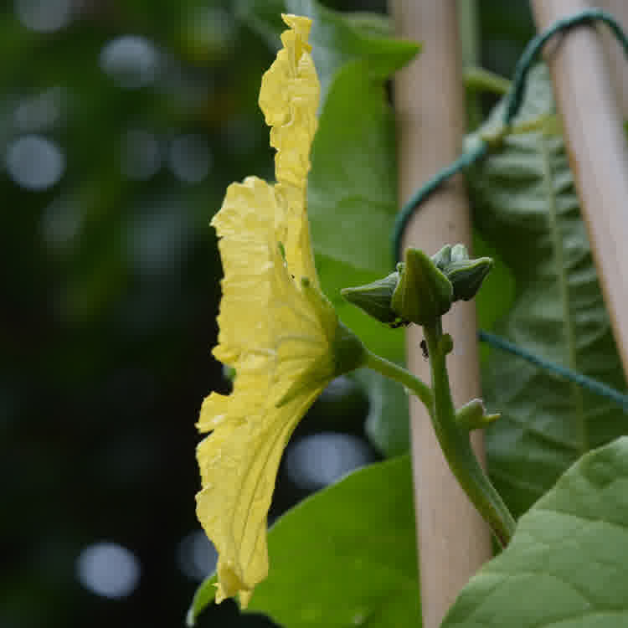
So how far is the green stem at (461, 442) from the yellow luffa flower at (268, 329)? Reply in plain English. They're about 3.6cm apart.
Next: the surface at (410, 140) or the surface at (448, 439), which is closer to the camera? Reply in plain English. It's the surface at (448, 439).
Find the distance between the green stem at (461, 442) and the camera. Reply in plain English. I'd estimate 21.2cm.
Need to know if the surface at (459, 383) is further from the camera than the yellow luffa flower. Yes
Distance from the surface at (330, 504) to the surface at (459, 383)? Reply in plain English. About 4.2cm, straight-line.
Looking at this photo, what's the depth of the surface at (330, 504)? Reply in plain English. 27.8cm, roughly.
